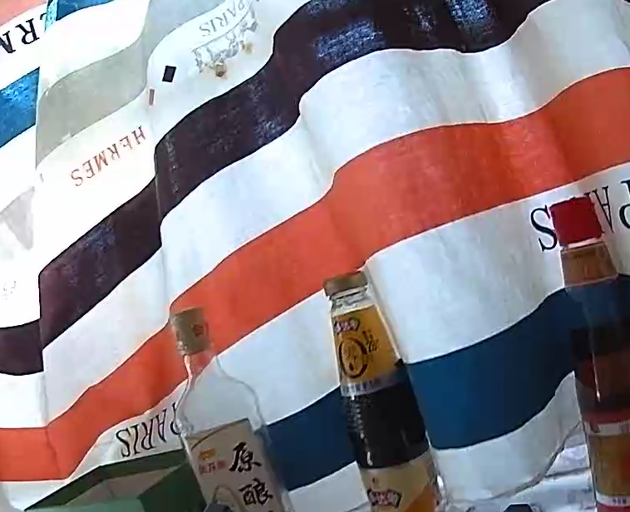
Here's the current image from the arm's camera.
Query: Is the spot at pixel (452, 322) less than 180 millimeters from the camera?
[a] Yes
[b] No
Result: [b] No
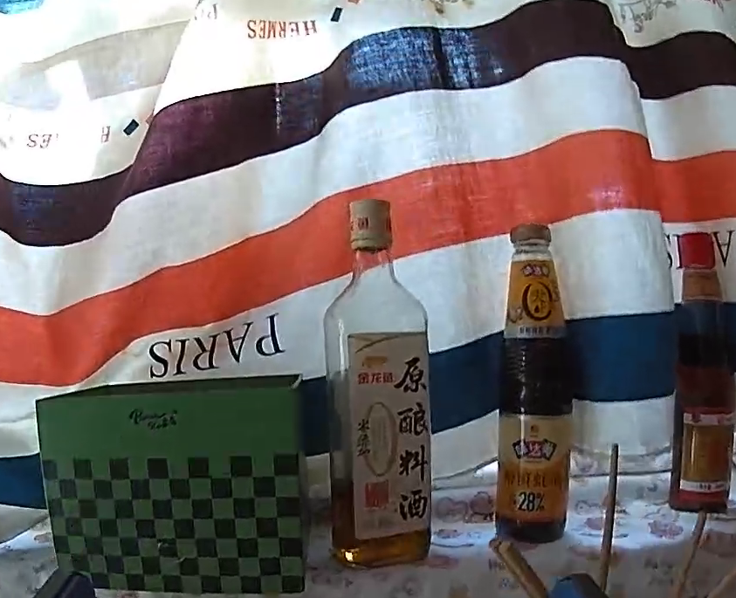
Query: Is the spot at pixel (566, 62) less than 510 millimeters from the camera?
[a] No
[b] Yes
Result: [b] Yes
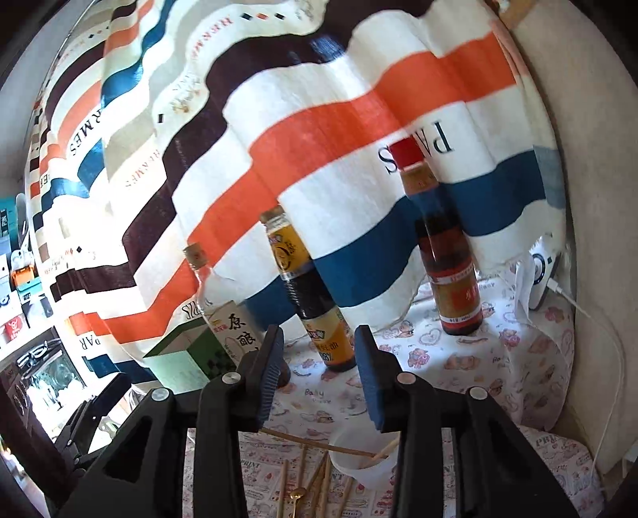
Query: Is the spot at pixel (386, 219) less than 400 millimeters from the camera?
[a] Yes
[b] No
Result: [a] Yes
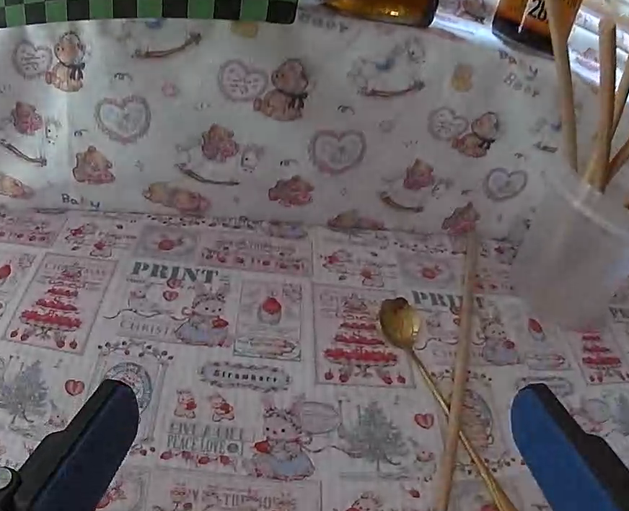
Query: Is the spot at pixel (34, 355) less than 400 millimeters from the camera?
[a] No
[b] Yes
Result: [b] Yes
